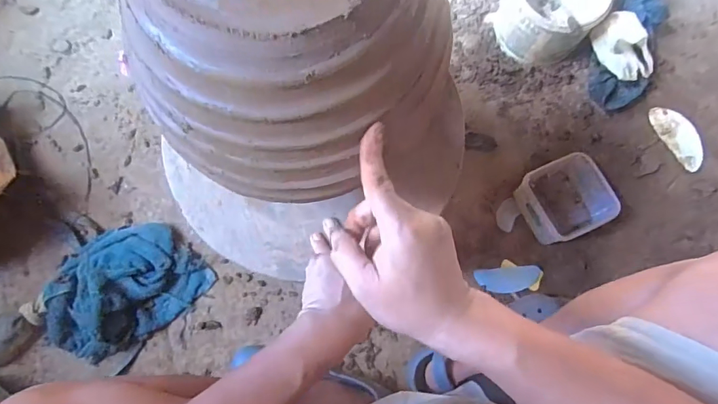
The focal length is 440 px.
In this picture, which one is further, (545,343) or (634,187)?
(634,187)

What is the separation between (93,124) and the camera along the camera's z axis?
0.882 meters

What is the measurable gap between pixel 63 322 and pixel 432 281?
71.6cm

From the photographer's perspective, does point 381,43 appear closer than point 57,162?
Yes

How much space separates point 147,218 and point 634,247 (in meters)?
0.925

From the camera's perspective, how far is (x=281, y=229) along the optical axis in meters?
0.561

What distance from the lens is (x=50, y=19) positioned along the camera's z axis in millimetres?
944

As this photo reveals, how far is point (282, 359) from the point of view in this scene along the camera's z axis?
40.9 cm

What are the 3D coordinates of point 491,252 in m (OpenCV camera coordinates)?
(0.243, 0.094, 0.813)

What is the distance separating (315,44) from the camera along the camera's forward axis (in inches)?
10.62

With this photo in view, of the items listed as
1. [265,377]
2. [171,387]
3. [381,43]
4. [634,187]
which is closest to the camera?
[381,43]

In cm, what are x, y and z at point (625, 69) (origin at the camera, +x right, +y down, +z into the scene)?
(48.6, -24.1, 80.2)

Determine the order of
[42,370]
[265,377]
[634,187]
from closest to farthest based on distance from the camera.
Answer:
[265,377] < [42,370] < [634,187]

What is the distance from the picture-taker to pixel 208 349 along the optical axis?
787mm

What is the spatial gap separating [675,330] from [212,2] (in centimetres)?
50.3

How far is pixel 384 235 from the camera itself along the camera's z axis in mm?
328

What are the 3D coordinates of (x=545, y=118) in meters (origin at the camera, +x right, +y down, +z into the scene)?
(0.371, -0.166, 0.878)

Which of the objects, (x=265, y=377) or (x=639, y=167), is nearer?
(x=265, y=377)

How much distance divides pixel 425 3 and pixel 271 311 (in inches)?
24.53

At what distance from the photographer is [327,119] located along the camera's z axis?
0.314 m

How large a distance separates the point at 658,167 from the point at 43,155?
3.895 feet

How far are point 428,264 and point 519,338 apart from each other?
8.7 cm

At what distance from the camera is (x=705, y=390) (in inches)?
15.36
